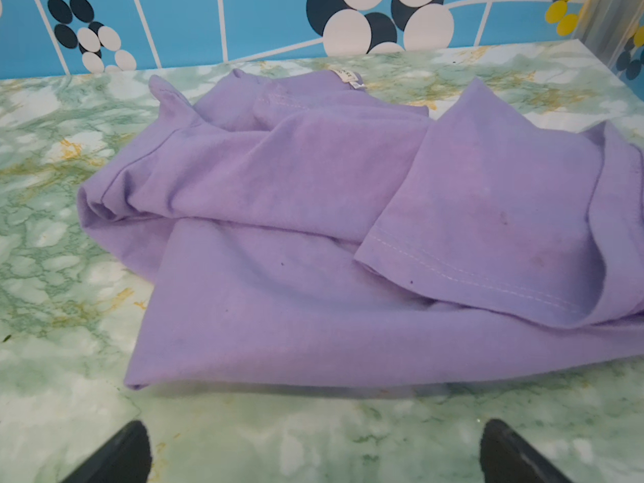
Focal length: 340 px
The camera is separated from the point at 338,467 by 14.2 cm.
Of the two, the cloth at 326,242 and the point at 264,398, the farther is the cloth at 326,242.
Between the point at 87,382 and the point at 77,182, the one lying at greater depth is the point at 77,182.
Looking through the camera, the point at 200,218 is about 19.5 cm away.
